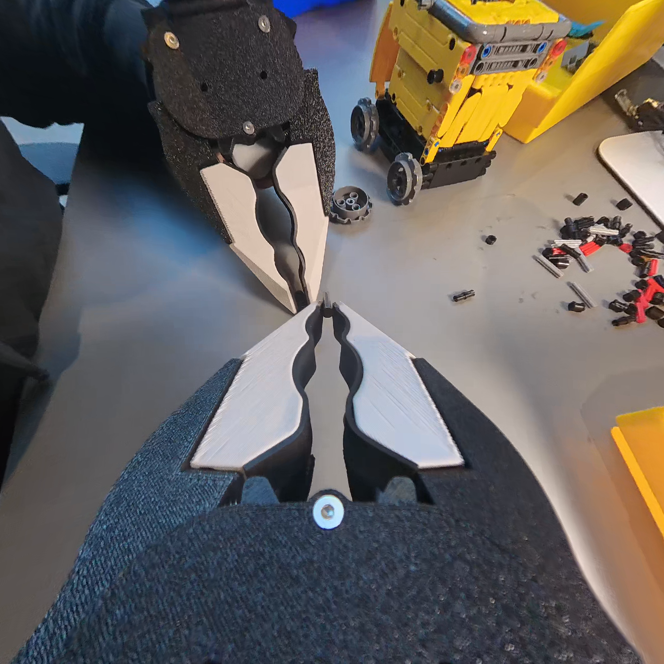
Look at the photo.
How far into the scene is the yellow brick vehicle located at 463,90, counting from the camera (inches)?
7.7 inches
In this picture, how far from the camera is pixel 654,227 (inches)?
9.8 inches
How far is pixel 352,603 from where the picture was taken (inches)?
1.6 inches
need distance pixel 352,603 to pixel 176,205
Report lengths in inches.
11.6 inches
In this photo, does pixel 371,173 lie less than 7 inches from the point the shot was taken from? Return a boolean.
False
Who's closer to the camera, pixel 38,546 or pixel 176,205?
Pixel 38,546
Camera distance of pixel 366,171 (inches)?
10.7 inches
From the camera, how far is pixel 363,127 (inches)?
10.2 inches
